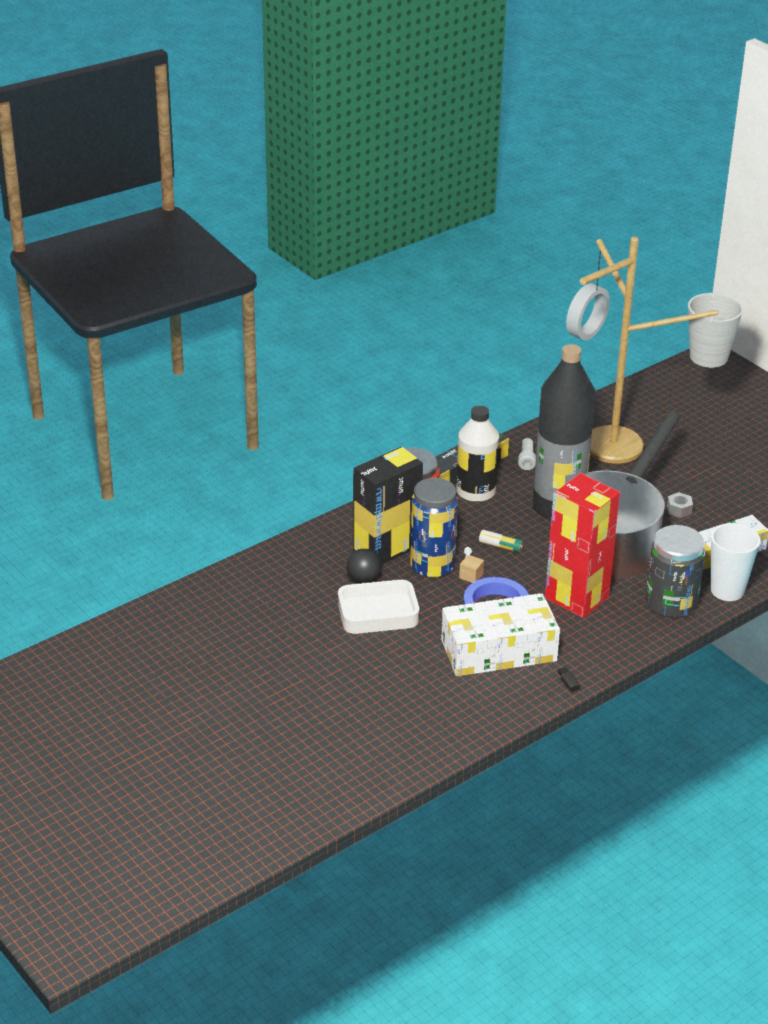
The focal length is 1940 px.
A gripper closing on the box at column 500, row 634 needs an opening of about 0.11 metres.
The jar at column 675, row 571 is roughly 0.08 metres across.
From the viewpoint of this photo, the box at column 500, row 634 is 2.91 metres away.
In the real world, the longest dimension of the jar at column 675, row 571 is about 0.14 metres.
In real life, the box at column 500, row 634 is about 0.17 metres long.
